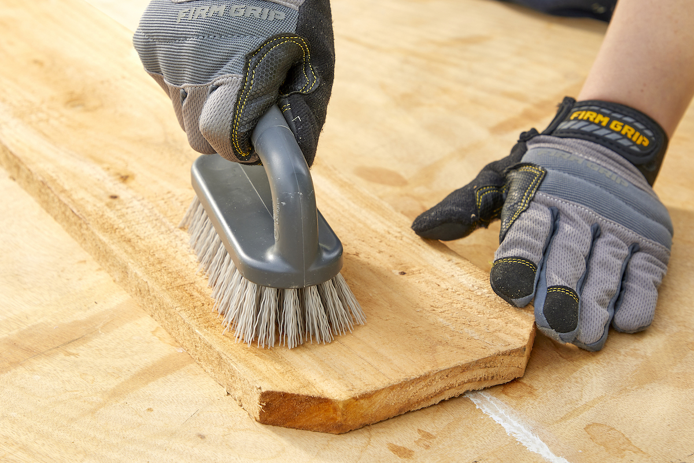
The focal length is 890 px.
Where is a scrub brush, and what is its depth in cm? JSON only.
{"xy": [268, 245], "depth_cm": 57.7}
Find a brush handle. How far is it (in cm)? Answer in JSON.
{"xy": [288, 190], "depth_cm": 53.4}
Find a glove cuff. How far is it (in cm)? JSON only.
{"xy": [614, 131], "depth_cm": 73.5}
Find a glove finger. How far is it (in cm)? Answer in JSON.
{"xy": [564, 272], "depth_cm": 62.6}
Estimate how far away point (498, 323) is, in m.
0.608
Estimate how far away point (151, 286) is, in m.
0.613
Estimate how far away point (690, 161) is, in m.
0.875
